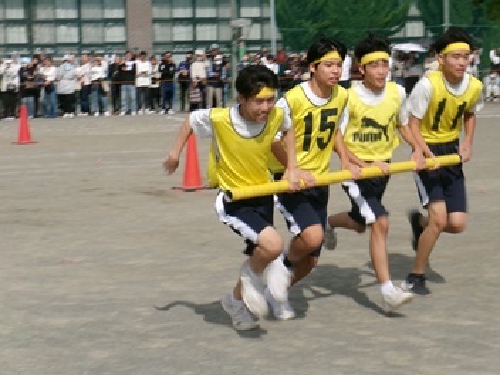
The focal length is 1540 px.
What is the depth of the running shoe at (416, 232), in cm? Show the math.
Edge pixels: (410, 210), (416, 251)
Physical size across the line of sight ≈ 26.5 cm
Size in the image = sqrt((416 - 410)^2 + (251 - 210)^2) = 41 px
Distance from the camera = focal length * physical size / size in the image = 1540 * 26.5 / 41 = 995.4 cm
